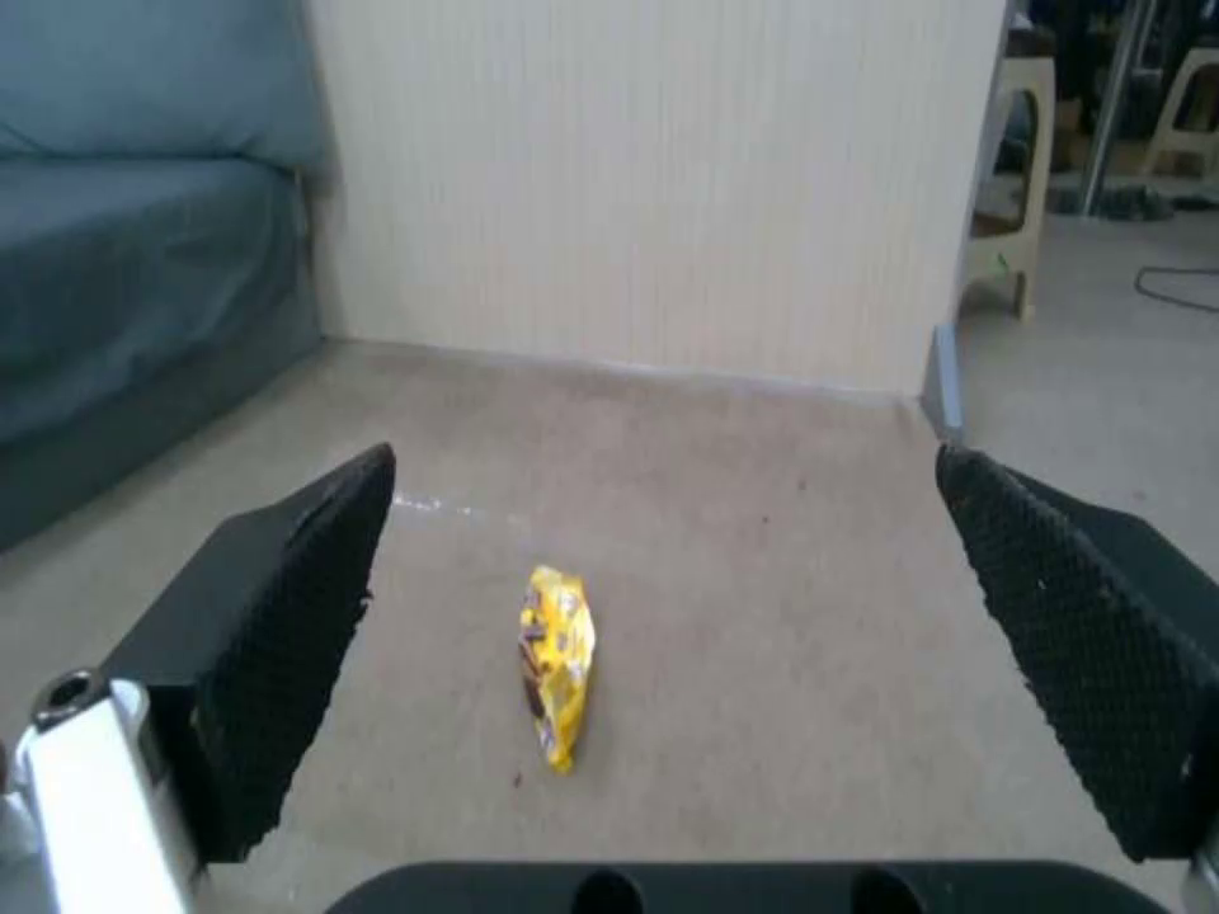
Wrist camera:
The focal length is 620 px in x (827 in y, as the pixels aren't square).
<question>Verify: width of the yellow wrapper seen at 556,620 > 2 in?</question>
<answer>yes</answer>
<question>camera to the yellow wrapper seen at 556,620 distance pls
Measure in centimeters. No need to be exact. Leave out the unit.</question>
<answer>66</answer>
